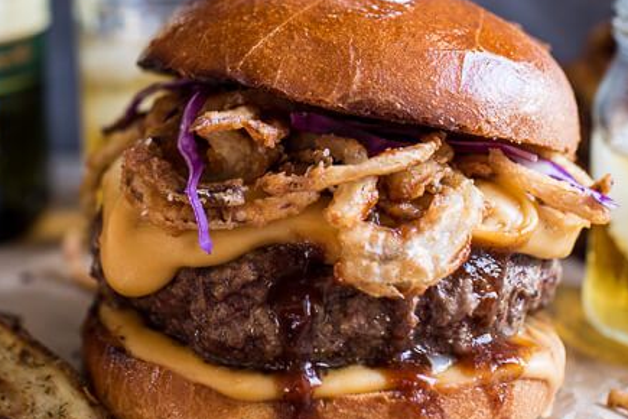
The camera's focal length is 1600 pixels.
Compute the real length of the beef patty at (338, 314).

10.2 centimeters

Estimate the distance between the camera and the top bun at (374, 59).

36.3 centimeters

What is the true 3D distance from the top bun at (374, 59) to the burger on parchment at (335, 236)?

4.1 centimeters

